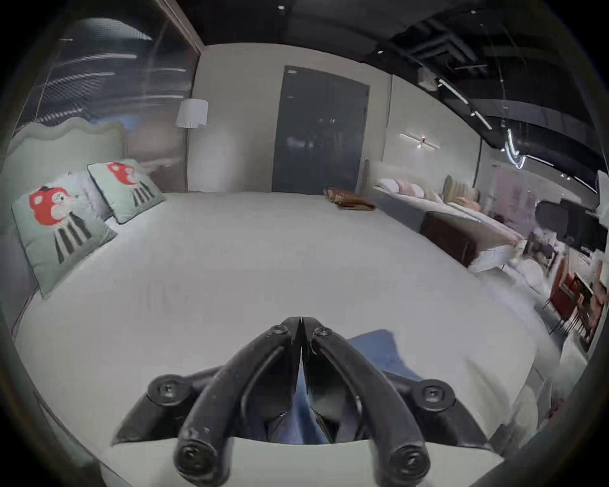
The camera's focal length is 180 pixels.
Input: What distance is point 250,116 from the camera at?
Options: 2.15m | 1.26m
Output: 2.15m
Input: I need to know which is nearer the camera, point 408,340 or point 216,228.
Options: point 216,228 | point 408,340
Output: point 408,340
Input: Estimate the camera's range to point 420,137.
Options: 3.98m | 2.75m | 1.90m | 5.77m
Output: 2.75m
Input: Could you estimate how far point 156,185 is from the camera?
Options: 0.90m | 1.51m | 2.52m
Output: 1.51m
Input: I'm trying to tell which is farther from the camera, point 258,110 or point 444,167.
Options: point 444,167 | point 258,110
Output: point 444,167
